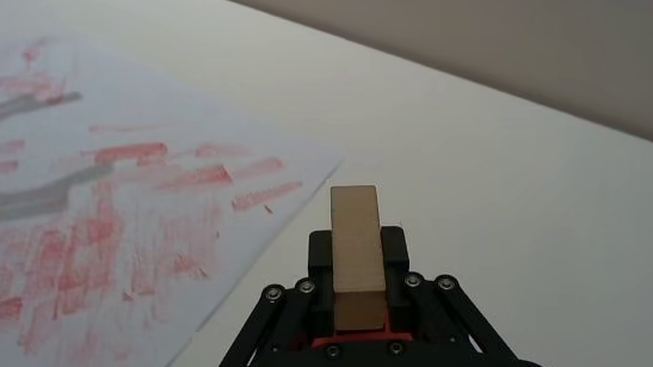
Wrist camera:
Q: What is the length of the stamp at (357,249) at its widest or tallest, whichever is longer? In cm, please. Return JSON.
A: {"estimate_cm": 4.9}
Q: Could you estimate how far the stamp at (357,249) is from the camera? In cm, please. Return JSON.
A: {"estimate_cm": 15.7}
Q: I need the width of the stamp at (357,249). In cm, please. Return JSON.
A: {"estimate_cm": 1.7}
